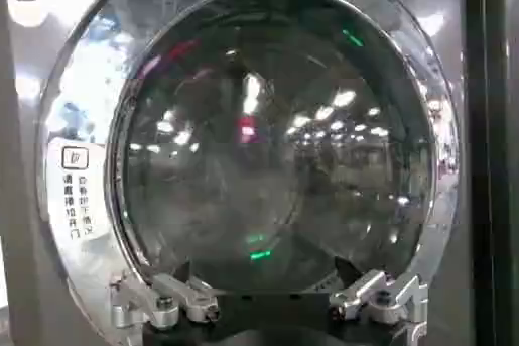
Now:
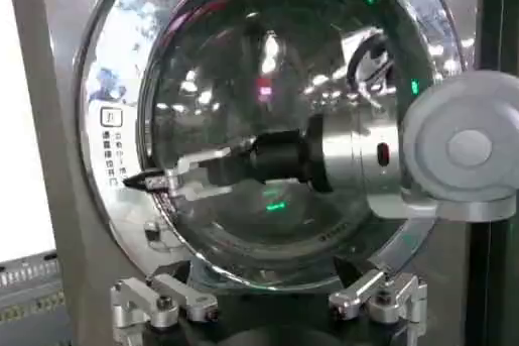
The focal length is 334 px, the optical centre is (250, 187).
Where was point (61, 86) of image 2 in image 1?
[23, 119]
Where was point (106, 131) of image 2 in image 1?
[68, 174]
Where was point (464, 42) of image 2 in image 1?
[451, 84]
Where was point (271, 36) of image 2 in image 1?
[253, 76]
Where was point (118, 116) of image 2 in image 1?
[83, 157]
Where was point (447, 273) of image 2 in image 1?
[450, 327]
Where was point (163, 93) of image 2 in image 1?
[137, 133]
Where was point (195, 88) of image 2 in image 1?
[171, 128]
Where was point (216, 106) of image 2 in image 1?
[194, 147]
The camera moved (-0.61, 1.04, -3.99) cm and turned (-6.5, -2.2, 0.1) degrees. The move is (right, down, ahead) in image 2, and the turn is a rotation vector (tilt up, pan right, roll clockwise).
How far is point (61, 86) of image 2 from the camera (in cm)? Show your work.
In image 1: (23, 119)
Lens distortion: small
Corrected for the turn = (23, 119) rotated by (6.5, 2.2, -0.1) degrees = (35, 81)
Disparity in x = 35 - 61 = -26 px
Pixels from centre = 35 - 250 = -215 px
Depth = (focal length × move right - pixels from centre × move ahead) / disparity = (334 × (-0.61) - (-215) × (-3.99)) / (-26) = (-203.74 - 857.85) / (-26) = -1061.59 / (-26) = 40.8 cm
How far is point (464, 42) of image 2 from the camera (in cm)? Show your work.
In image 1: (451, 84)
Lens distortion: small
Corrected for the turn = (451, 84) rotated by (6.5, 2.2, -0.1) degrees = (478, 37)
Disparity in x = 478 - 464 = 14 px
Pixels from centre = 478 - 250 = 228 px
Depth = (focal length × move right - pixels from centre × move ahead) / disparity = (334 × (-0.61) - 228 × (-3.99)) / 14 = (-203.74 - (-909.72)) / 14 = 705.98 / 14 = 50.4 cm
